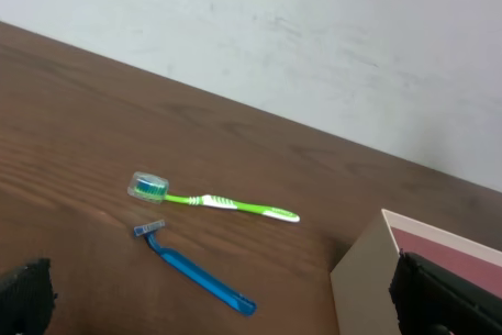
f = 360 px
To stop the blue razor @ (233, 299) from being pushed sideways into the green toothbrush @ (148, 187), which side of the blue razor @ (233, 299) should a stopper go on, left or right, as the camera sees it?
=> left
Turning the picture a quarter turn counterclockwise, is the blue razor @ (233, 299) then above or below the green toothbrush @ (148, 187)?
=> above
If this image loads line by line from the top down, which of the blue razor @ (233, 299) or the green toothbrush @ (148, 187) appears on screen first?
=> the green toothbrush
